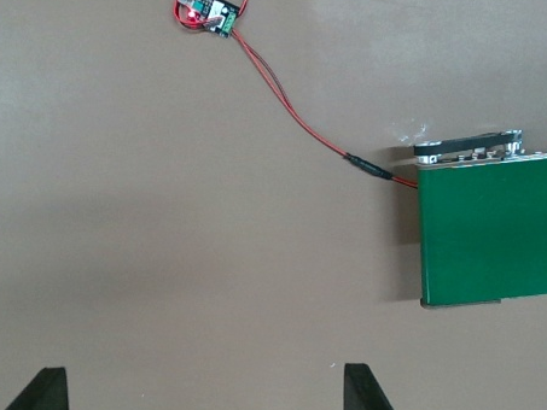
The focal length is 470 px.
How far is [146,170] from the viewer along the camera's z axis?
53.9 centimetres

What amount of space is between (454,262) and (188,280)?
302mm

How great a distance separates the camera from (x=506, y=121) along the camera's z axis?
55.0 cm

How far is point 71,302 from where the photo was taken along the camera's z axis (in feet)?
1.86

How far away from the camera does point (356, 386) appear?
0.447ft

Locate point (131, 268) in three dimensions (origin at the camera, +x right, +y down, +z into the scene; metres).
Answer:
(-0.175, 0.078, 0.563)

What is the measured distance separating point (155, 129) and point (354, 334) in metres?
0.35

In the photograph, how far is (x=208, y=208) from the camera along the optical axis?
55.2cm

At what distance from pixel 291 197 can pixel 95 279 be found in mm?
260

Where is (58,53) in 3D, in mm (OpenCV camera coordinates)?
(-242, -171, 505)

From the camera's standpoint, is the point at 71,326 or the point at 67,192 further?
the point at 71,326

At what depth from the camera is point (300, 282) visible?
1.896ft

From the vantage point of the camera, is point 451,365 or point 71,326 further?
point 451,365

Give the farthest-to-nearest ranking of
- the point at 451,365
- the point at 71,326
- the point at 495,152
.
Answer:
the point at 451,365 → the point at 71,326 → the point at 495,152

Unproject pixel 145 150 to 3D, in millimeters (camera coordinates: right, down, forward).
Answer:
(-149, -64, 534)

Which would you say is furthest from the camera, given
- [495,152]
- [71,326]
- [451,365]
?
[451,365]

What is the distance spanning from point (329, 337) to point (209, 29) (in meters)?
0.40

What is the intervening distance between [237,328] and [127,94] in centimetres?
31.3

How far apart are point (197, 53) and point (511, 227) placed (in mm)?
383

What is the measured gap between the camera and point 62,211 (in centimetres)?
54.3

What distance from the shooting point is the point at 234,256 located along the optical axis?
0.57 m

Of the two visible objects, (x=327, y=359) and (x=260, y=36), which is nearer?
(x=260, y=36)

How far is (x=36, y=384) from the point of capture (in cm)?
13.3
